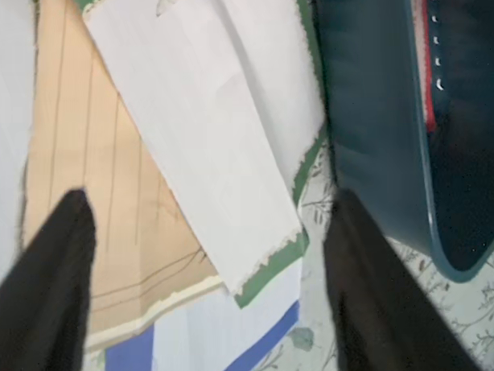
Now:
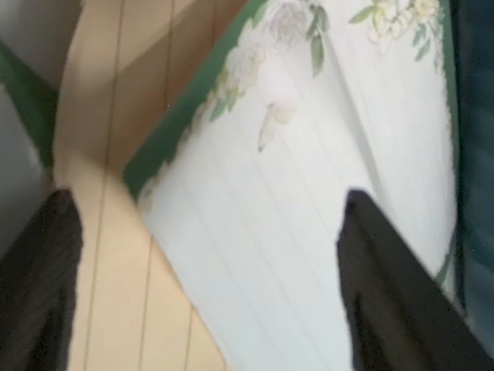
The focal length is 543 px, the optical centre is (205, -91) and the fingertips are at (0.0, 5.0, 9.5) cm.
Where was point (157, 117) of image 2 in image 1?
out of view
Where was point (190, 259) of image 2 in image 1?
[115, 64]
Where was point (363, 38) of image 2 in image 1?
out of view
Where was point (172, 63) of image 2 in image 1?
out of view
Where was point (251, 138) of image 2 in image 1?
[151, 7]
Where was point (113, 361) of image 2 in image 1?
[73, 114]
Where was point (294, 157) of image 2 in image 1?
[181, 25]
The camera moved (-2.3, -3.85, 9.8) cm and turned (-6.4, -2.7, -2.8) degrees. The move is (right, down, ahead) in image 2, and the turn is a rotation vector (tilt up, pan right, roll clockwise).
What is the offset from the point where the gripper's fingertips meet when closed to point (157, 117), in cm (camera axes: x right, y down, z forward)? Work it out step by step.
Same point in image 1: out of view, so can't triangulate
Estimated depth: about 10.8 cm
Right of the camera: about -1.0 cm
Down from the camera: about 3.9 cm
Offset = (right, down, depth) - fingertips = (-1.0, 3.9, 10.8) - (0.0, 5.0, 9.5) = (-1.0, -1.1, 1.3) cm
Between the fingers? no
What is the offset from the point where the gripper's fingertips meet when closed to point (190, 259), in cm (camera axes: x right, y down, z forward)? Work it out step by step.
Same point in image 1: (115, 64)
Lens distortion: small
With the camera's turn undone = (115, 64) rotated by (6.4, 2.7, 2.8) degrees = (137, -4)
Parallax in y = -4 - 259 = -263 px
Pixels from centre = -4 - (-91) = 87 px
Depth = (focal length * move down - pixels from centre * move ahead) / parallax = (543 * (-3.85) - 87 * 9.8) / (-263) = (-2090.55 - 852.6) / (-263) = -2943.15 / (-263) = 11.2 cm
Right of the camera: about -0.3 cm
Down from the camera: about 6.8 cm
Offset = (right, down, depth) - fingertips = (-0.3, 6.8, 11.2) - (0.0, 5.0, 9.5) = (-0.3, 1.8, 1.7) cm
Between the fingers? no
